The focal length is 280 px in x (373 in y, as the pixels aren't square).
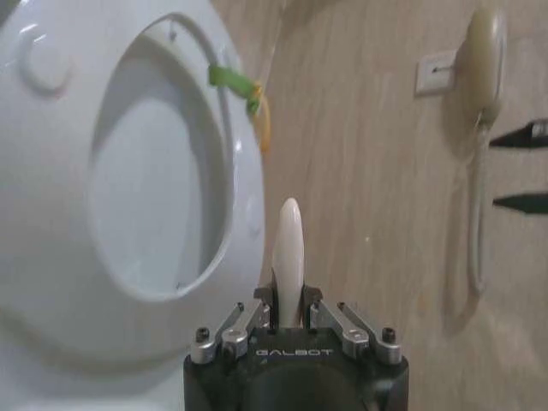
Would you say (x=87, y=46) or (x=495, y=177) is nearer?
(x=87, y=46)

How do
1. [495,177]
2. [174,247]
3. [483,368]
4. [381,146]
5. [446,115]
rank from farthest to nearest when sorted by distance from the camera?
[381,146] → [446,115] → [495,177] → [483,368] → [174,247]

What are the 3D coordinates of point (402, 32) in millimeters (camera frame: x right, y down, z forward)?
(376, -393, 822)

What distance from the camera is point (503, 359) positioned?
50.8 centimetres

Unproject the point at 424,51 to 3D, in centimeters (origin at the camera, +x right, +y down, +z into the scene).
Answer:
(41.1, -32.6, 76.4)

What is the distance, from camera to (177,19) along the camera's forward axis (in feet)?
1.35

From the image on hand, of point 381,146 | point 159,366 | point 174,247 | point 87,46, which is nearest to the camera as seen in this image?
point 87,46

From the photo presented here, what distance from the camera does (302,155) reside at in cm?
91.6

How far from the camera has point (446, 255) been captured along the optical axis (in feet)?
1.98

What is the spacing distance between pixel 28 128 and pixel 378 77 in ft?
2.70

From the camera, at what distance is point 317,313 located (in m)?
0.17

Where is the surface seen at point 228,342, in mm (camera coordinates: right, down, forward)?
(-23, 47, 131)

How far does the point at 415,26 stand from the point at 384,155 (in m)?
0.31

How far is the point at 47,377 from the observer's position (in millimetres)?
293

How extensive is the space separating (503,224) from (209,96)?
23.89 inches

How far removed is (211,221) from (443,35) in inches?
28.51

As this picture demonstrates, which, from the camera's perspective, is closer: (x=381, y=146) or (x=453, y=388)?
(x=453, y=388)

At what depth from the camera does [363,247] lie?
0.72 meters

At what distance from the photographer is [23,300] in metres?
0.25

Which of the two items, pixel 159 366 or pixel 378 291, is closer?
pixel 159 366

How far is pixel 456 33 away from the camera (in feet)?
2.38

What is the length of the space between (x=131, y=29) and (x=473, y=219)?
25.43 inches

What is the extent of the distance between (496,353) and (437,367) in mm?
102
